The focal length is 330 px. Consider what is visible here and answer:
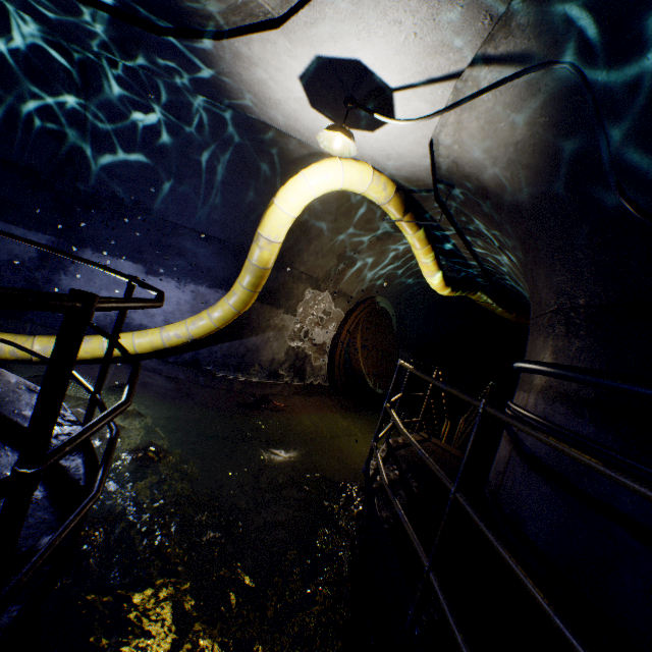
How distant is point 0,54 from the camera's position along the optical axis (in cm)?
447

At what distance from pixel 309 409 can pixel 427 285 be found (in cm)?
529

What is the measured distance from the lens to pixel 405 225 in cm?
561

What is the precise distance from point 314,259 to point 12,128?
5.28m

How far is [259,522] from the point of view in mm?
3674

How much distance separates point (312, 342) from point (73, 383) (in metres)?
4.67

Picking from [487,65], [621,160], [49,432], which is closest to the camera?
[49,432]

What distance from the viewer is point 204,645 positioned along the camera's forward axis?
2242mm

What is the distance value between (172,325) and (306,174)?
344cm

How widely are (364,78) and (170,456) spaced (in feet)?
15.3

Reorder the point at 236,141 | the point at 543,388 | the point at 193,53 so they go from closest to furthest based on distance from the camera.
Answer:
the point at 543,388
the point at 193,53
the point at 236,141

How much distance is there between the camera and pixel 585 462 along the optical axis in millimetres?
1108

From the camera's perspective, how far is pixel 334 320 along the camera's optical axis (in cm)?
843

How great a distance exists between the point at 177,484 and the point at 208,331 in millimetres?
2676

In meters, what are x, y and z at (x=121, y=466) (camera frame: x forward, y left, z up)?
(3.55, 2.22, -1.52)

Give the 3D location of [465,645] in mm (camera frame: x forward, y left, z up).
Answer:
(1378, -588, -1350)

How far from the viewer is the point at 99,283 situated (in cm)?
597

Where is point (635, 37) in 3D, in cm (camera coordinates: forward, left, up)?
(195, -185, 173)

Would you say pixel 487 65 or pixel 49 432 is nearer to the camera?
pixel 49 432

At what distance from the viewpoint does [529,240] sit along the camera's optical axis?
3.76 m

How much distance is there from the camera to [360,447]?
7141 mm

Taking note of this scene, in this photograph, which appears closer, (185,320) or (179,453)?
(179,453)

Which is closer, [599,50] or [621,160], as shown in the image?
[599,50]
